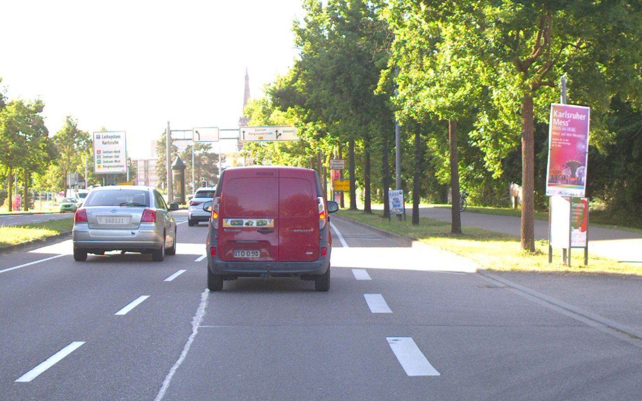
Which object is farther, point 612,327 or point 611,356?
point 612,327

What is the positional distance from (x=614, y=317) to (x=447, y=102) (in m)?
20.7

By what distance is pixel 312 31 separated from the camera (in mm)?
78963

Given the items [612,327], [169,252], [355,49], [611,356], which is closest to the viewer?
[611,356]

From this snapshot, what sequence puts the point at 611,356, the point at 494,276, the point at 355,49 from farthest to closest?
1. the point at 355,49
2. the point at 494,276
3. the point at 611,356

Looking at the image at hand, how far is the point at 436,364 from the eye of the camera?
42.5 ft

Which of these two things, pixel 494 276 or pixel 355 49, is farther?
pixel 355 49

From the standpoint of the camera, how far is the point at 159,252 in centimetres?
2853

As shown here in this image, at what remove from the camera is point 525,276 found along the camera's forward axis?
80.4 ft

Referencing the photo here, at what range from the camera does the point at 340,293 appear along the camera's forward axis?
2079 cm

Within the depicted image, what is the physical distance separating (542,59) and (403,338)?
1531 cm

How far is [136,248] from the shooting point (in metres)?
28.0

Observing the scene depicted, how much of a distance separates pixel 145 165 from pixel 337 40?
1169 cm

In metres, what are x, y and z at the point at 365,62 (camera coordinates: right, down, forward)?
(1.69, -5.23, 57.76)

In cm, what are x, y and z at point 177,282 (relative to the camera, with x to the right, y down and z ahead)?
(-220, 124, 2305)

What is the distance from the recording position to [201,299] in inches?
776

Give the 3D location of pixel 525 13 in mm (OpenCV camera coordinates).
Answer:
(3489, -3164, 25825)

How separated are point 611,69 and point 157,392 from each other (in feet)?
67.7

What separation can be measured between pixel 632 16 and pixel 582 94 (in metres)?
2.97

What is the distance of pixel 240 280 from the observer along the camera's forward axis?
20.9 meters

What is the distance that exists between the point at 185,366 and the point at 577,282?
11.7m

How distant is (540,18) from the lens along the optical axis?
2679 cm

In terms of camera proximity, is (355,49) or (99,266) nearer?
(99,266)
